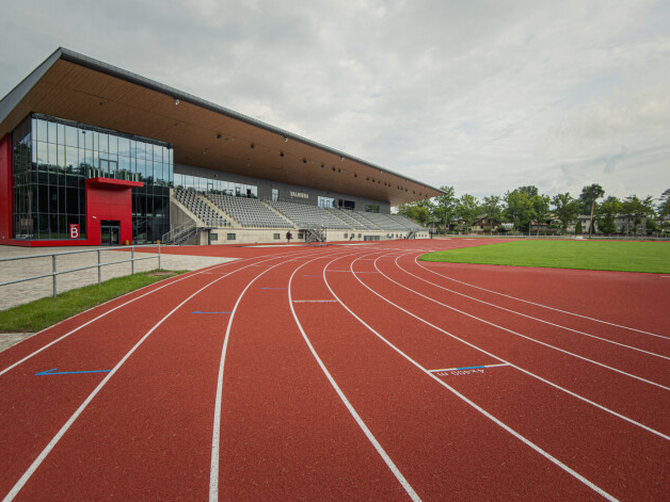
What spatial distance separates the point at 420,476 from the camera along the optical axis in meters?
2.42

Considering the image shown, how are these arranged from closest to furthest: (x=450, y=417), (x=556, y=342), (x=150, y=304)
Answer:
(x=450, y=417) → (x=556, y=342) → (x=150, y=304)

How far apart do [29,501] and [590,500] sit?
4154mm

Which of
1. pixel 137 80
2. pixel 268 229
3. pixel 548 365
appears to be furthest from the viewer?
pixel 268 229

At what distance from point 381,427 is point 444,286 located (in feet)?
27.3

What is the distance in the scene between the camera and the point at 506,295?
9.16 m

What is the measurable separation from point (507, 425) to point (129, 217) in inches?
1259

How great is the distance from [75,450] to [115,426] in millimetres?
343

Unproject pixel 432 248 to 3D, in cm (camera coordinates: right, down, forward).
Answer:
(1084, -26, 3252)

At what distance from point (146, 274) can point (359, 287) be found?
818cm

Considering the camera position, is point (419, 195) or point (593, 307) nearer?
point (593, 307)

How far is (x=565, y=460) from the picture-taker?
8.50 feet

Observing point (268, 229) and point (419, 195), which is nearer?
point (268, 229)

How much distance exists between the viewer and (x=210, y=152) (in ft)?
101

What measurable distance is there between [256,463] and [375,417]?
129cm

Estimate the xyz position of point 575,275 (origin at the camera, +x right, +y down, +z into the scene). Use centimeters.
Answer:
(1082, 109, 1308)

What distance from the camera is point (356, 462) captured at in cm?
259

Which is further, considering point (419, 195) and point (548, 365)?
point (419, 195)

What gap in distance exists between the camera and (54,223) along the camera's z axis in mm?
23453

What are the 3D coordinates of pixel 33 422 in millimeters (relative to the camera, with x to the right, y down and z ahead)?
(-3086, 1759, 3092)

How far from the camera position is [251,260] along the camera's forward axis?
1733 centimetres

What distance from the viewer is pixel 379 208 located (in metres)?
66.3

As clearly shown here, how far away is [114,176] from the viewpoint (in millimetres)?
26420
